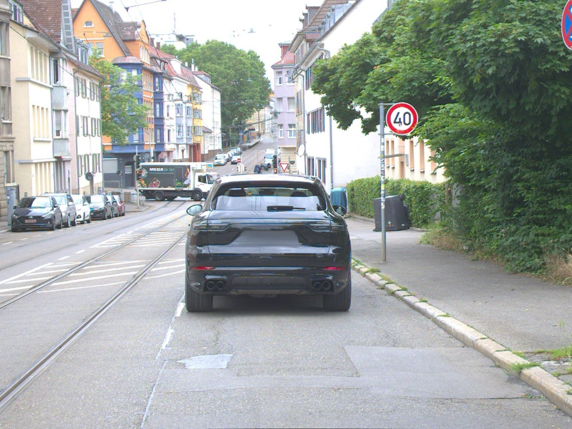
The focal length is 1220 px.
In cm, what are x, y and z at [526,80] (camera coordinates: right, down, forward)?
(321, -177, 1631)

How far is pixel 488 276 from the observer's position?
18507 millimetres

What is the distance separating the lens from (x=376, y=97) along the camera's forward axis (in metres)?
23.6

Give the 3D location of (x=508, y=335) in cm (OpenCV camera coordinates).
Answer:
(214, 115, 1175)

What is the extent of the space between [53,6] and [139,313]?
66317 millimetres

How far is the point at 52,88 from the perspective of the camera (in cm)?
7307

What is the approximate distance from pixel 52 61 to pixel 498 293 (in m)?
61.4

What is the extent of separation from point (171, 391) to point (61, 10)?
71833 mm

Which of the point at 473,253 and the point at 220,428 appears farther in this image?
the point at 473,253

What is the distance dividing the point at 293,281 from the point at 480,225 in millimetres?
10738

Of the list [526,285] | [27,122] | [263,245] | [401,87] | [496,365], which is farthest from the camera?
[27,122]

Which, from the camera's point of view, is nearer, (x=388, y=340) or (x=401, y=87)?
(x=388, y=340)

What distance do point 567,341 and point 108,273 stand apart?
40.2ft

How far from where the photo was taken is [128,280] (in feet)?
65.7

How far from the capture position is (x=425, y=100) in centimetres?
2421

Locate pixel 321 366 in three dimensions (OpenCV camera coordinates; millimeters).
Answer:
(295, 1271, 10274)

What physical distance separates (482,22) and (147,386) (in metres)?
8.23

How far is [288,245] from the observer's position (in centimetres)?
1357

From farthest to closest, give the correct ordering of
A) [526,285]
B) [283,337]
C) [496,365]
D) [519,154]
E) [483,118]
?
[483,118]
[519,154]
[526,285]
[283,337]
[496,365]

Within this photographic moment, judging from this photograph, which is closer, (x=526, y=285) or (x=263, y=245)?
(x=263, y=245)

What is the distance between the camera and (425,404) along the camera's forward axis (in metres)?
8.65

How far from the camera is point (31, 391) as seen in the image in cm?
912

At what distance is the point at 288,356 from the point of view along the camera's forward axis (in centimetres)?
1087
